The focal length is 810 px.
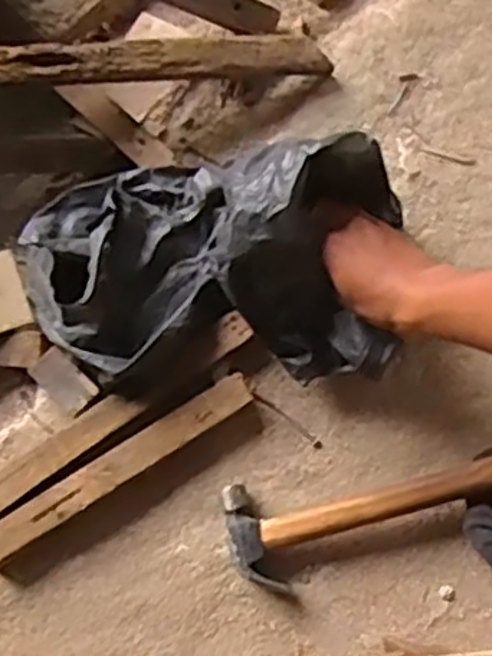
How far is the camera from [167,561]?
2.161 ft

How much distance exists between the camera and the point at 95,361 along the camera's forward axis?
2.159 feet

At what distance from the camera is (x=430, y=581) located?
64.0 centimetres

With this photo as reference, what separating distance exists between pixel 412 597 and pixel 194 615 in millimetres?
178

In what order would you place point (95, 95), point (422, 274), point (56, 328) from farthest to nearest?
point (95, 95), point (56, 328), point (422, 274)

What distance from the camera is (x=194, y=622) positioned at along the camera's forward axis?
0.65 meters

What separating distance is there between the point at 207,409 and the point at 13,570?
206 mm

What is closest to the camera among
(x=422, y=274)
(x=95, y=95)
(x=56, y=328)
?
(x=422, y=274)

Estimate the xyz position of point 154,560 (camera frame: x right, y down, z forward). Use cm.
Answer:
(-7.5, 19.2, 66.0)

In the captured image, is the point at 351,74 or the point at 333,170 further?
the point at 351,74

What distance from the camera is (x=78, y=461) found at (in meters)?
0.67

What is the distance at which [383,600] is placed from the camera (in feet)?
2.09

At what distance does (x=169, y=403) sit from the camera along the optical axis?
684 millimetres

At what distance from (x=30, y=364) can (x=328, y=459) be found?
26.5cm

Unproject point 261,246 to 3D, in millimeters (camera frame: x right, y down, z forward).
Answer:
(12, -60, 622)

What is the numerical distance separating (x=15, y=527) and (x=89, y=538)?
0.198 ft

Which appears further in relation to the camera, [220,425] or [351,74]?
[351,74]

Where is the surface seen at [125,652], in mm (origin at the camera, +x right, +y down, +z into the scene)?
(-97, 262, 640)

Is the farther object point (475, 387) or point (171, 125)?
point (171, 125)

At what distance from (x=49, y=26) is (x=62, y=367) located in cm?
35.2

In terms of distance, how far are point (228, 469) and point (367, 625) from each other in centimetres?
17.2

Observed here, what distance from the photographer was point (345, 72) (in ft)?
2.55

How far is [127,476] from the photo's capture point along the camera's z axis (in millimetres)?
658
